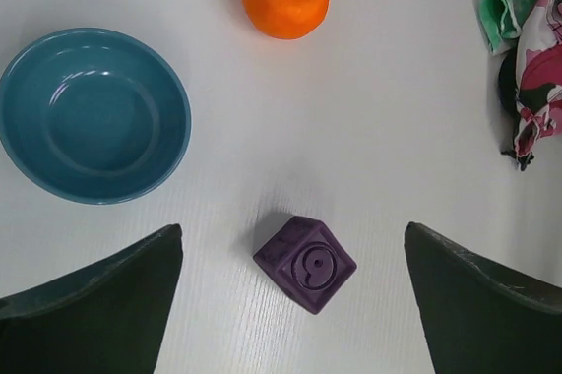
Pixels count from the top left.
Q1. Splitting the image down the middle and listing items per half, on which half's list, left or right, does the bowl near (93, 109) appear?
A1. Left

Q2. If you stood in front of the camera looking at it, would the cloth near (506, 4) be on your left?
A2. Yes

